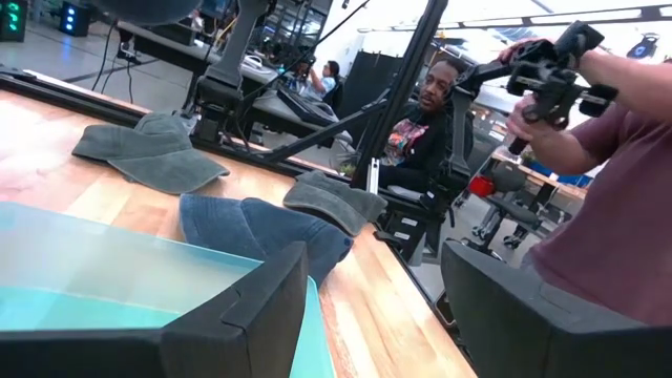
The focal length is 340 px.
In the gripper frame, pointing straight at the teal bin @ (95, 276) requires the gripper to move down.
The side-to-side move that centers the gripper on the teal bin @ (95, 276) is 21.6 cm to the left.
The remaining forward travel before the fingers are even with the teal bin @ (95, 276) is 14.5 cm.
